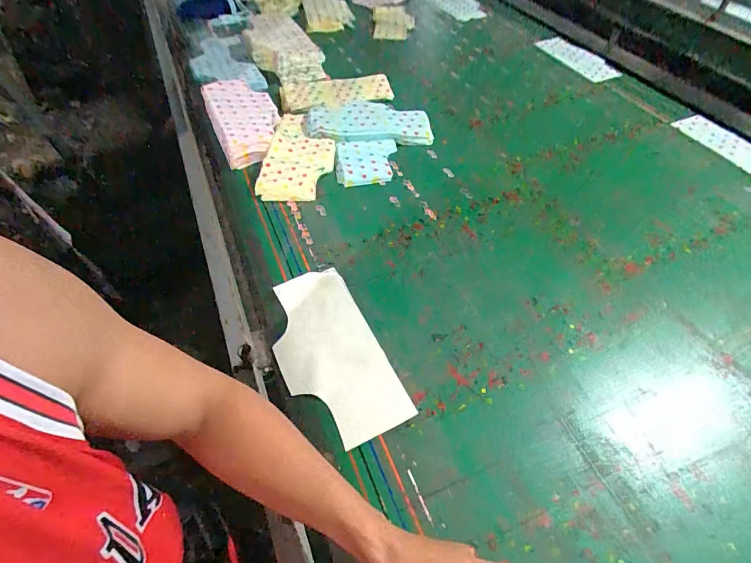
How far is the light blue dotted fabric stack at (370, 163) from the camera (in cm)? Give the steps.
Opposite edges: (336, 150), (397, 150)
Physical span: about 14.1 cm
Span in pixels = 397 - 336 = 61 px
Focal length: about 390 px
Distance from the camera = focal length * physical span / span in pixels = 390 * 14.1 / 61 = 90.1 cm
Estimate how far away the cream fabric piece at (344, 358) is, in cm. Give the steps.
Opposite edges: (282, 283), (371, 440)
Physical span: about 28.6 cm
Span in pixels = sqrt((371 - 282)^2 + (440 - 283)^2) = 180 px
Distance from the camera = focal length * physical span / span in pixels = 390 * 28.6 / 180 = 62.0 cm
